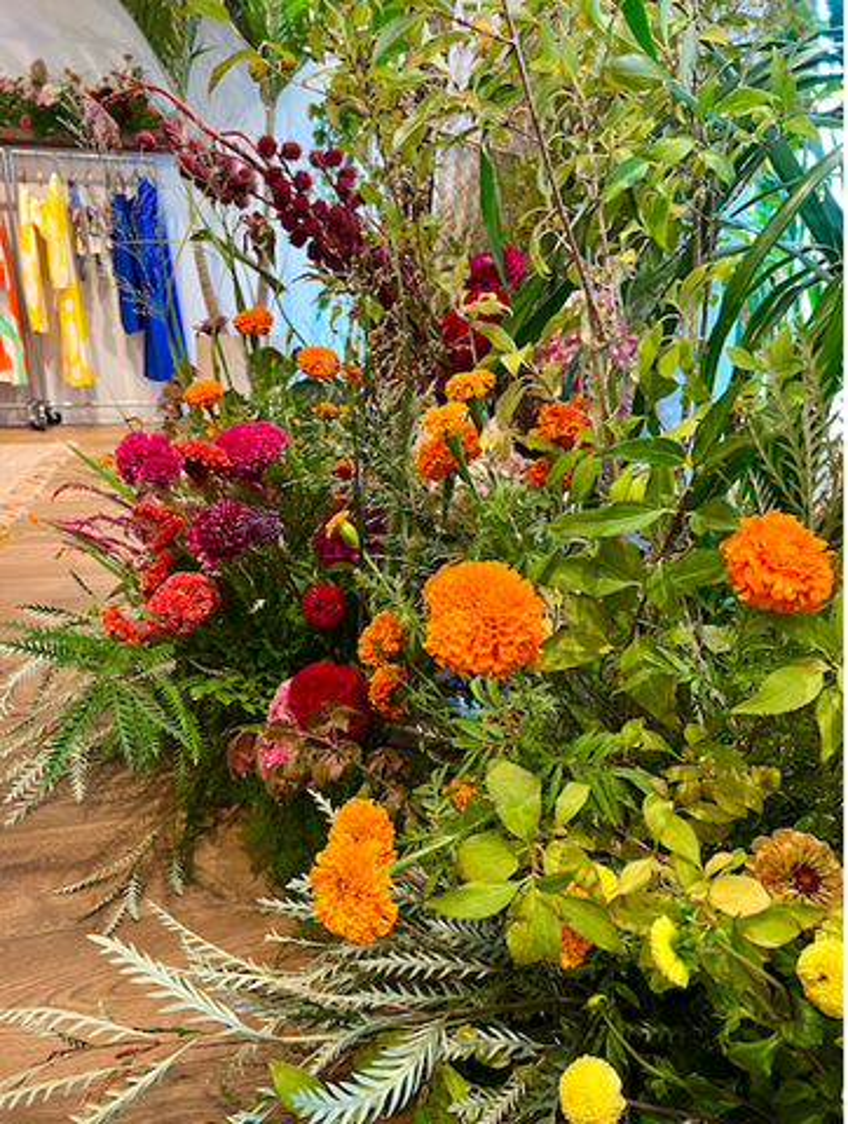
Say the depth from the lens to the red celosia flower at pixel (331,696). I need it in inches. 35.7 inches
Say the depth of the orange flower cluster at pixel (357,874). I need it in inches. 23.7 inches
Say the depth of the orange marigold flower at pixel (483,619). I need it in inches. 23.3 inches
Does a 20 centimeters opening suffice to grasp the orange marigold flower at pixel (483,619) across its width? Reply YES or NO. YES
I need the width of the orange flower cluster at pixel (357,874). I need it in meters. 0.051 meters
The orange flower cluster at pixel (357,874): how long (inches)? 3.6 inches
